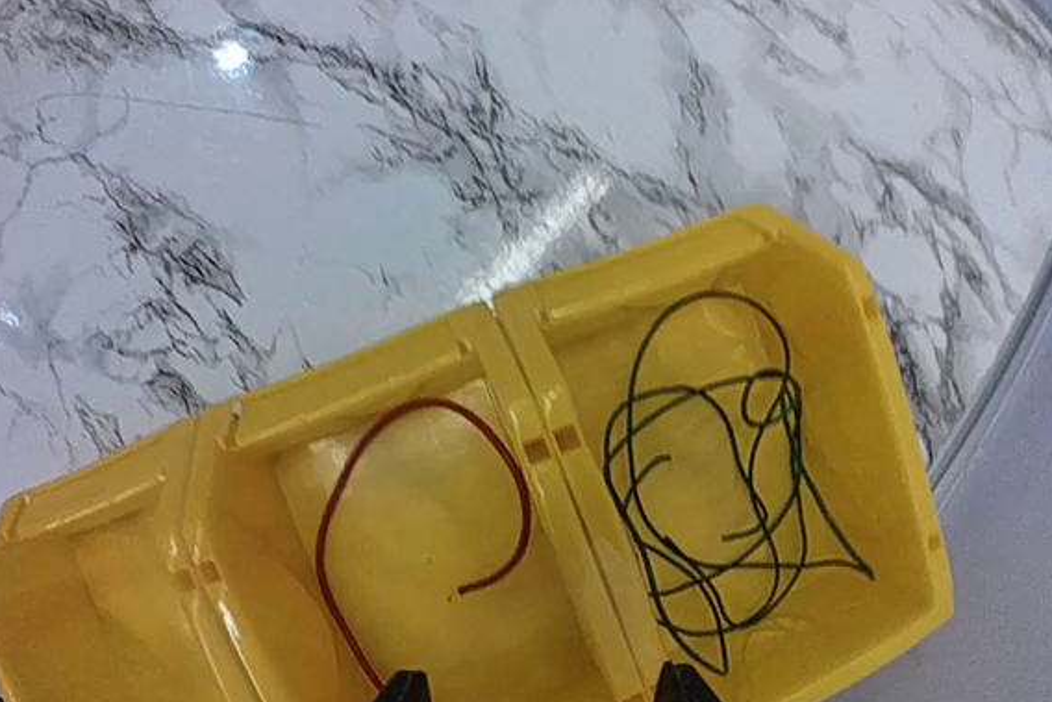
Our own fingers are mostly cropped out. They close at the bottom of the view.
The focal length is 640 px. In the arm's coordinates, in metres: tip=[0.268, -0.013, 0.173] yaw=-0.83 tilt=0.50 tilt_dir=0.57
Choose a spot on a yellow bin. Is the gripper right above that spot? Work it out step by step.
Yellow bin: at (165, 649)
Where the gripper would land: (505, 518)
Gap right in the picture ≈ -0.161 m
Gap up in the picture ≈ -0.067 m
Picture right, in the arm's axes = (cos(yaw), sin(yaw)) = (cos(-0.83), sin(-0.83)) = (0.675, -0.738)
Picture up, in the arm's axes = (-sin(yaw), cos(yaw)) = (0.738, 0.675)
Move = gap right × picture right + gap up × picture up = -0.161 × (0.675, -0.738) + (-0.067) × (0.738, 0.675) = (-0.158, 0.074) m
New position = tip + move = (0.268, -0.013) + (-0.158, 0.074) = (0.110, 0.061) m
Distance to move = √((-0.158)² + 0.074²) = 0.174 m
Lined up (within 0.02 m)? 0.174 ≥ 0.02, so no
